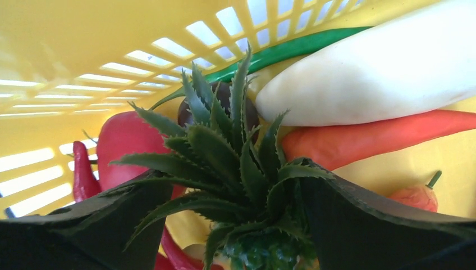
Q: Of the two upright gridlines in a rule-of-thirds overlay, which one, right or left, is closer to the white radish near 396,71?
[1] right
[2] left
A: 1
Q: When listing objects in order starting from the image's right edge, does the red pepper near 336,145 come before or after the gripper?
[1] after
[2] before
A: 2
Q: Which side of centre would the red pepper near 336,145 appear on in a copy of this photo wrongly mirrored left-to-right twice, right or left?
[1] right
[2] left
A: 1
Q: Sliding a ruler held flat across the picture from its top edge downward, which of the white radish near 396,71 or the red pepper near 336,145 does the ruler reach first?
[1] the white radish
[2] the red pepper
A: 1
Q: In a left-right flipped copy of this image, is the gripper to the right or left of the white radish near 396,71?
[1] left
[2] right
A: 2
